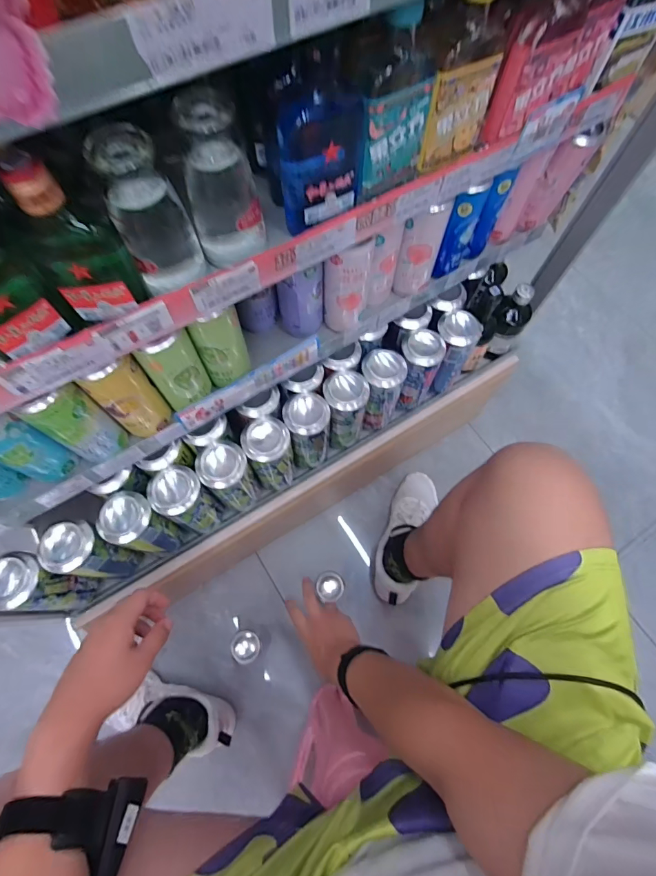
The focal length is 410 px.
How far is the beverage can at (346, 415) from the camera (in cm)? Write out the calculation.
Edge pixels: (338, 372), (349, 448)
Real span ~ 12.0 cm
Span in the image = sqrt((349 - 338)**2 + (448 - 372)**2) = 77 px
Distance from the camera = focal length * real span / span in the image = 410 * 12.0 / 77 = 63.9 cm
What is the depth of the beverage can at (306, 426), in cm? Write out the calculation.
Edge pixels: (296, 393), (318, 466)
Real span ~ 11.4 cm
Span in the image = sqrt((318 - 296)**2 + (466 - 393)**2) = 76 px
Distance from the camera = focal length * real span / span in the image = 410 * 11.4 / 76 = 61.5 cm
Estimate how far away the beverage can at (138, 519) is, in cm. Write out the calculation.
Edge pixels: (95, 521), (181, 542)
Real span ~ 12.1 cm
Span in the image = sqrt((181 - 95)**2 + (542 - 521)**2) = 89 px
Distance from the camera = focal length * real span / span in the image = 410 * 12.1 / 89 = 55.7 cm
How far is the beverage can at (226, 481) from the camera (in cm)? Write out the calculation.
Edge pixels: (211, 444), (246, 510)
Real span ~ 10.7 cm
Span in the image = sqrt((246 - 211)**2 + (510 - 444)**2) = 75 px
Distance from the camera = focal length * real span / span in the image = 410 * 10.7 / 75 = 58.5 cm
